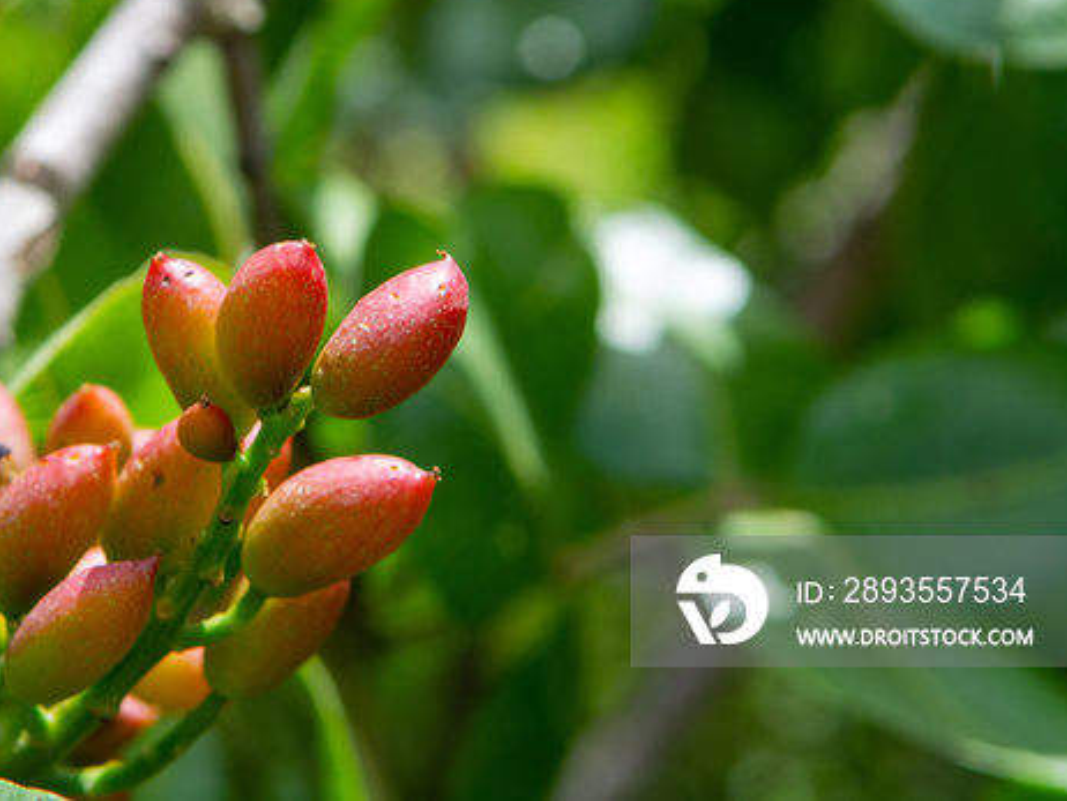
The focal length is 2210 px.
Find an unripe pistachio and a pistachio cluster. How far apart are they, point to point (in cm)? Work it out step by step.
Unripe pistachio: at (333, 522), depth: about 19.2 cm
Pistachio cluster: at (172, 513), depth: about 20.3 cm
Gap in the image plane: about 1.4 cm
Depth gap = 20.3 - 19.2 = 1.1 cm
Distance = sqrt(gap in the image plane^2 + depth gap^2) = sqrt(1.4^2 + 1.1^2) = 1.8 cm
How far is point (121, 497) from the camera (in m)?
0.206
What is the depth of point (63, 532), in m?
0.200
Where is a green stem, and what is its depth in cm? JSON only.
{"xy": [165, 610], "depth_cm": 20.0}
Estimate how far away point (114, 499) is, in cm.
20.7
